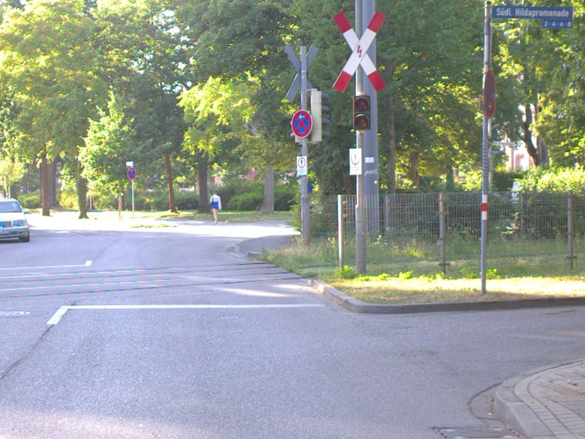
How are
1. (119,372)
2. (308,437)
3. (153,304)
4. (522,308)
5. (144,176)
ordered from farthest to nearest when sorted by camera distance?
(144,176), (153,304), (522,308), (119,372), (308,437)

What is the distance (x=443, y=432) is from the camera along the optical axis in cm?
1046

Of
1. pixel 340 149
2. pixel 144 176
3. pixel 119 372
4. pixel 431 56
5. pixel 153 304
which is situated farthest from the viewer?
pixel 144 176

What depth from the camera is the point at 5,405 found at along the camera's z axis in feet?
38.8

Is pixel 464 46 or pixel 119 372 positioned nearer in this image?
pixel 119 372

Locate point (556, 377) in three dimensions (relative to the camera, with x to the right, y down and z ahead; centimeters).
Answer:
(206, 123, 1261)

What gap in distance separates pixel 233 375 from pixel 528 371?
8.17 ft

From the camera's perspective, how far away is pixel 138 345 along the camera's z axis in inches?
626

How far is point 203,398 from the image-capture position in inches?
478

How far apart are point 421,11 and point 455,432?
29460mm

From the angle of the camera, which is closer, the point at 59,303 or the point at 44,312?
the point at 44,312

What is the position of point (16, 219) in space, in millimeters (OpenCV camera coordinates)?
(-8850, -5, 51281)

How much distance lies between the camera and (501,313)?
18.8m

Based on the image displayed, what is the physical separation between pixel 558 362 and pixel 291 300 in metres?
8.16

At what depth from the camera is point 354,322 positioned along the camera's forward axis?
18.3 meters

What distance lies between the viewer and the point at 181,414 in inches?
446

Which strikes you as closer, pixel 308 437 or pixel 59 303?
pixel 308 437

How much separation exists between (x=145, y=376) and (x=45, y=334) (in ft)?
12.1

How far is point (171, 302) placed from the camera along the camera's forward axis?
2168cm

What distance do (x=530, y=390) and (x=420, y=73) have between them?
2875 centimetres

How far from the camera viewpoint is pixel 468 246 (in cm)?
3151

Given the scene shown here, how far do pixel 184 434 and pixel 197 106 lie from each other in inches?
2730

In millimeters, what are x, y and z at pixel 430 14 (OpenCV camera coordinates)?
(3251, -4776, 37817)
